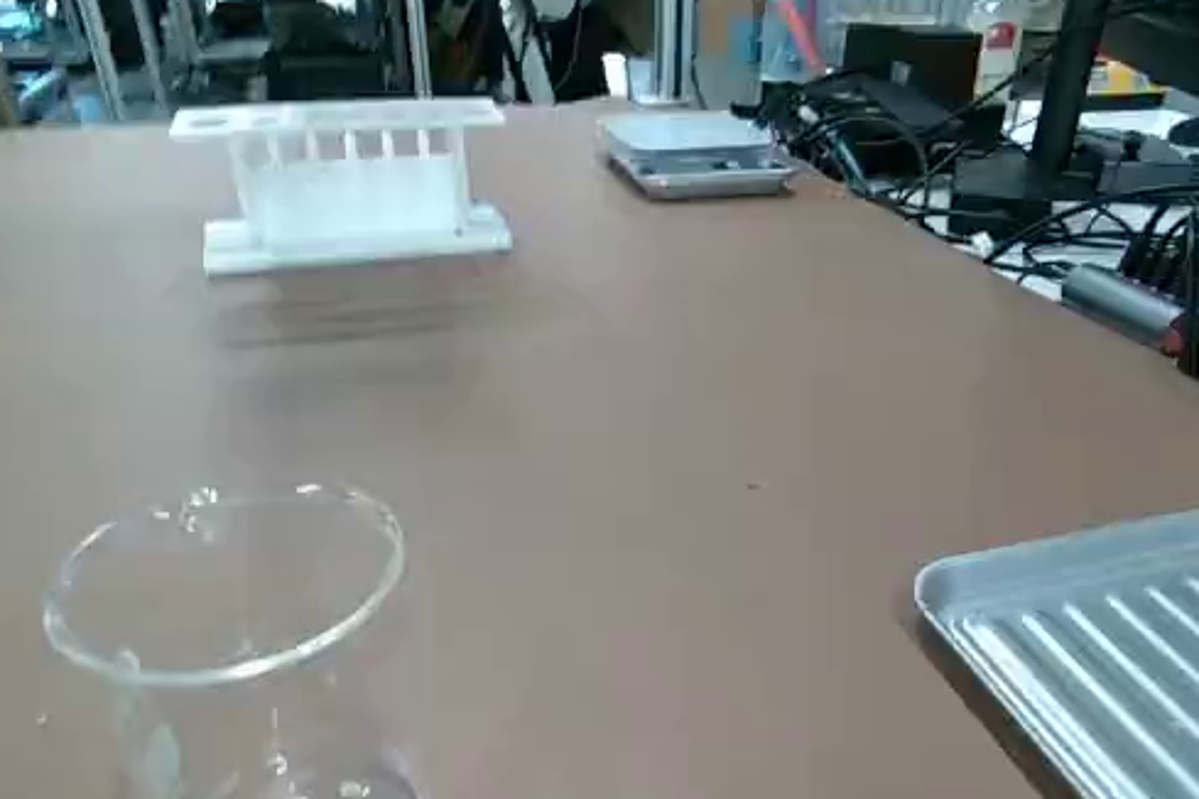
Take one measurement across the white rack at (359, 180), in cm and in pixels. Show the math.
Physical size: about 10.6 cm
Opposite edges: (335, 104), (347, 260)
Apparent size = sqrt((347 - 335)^2 + (260 - 104)^2) = 156 px
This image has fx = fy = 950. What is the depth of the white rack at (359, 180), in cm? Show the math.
Depth = focal length * physical size / apparent size = 950 * 10.6 / 156 = 64.6 cm
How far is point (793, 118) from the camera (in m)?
1.021
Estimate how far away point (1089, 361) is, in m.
0.569
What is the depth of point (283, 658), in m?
0.256
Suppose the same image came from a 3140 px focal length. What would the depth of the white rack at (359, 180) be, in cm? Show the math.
Depth = focal length * physical size / apparent size = 3140 * 10.6 / 156 = 213.4 cm
